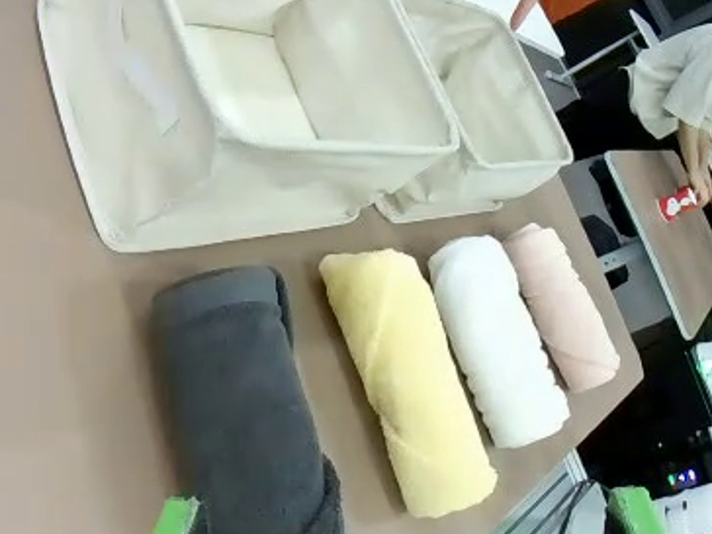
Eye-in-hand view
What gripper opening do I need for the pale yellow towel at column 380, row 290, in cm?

7.2 centimetres

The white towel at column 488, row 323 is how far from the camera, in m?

0.665 metres

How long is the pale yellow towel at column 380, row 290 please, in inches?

8.4 inches

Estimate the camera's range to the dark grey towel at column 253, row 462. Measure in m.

0.385 metres

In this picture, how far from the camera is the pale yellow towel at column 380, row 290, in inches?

21.6 inches

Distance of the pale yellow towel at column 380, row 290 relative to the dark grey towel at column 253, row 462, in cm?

20.4 centimetres

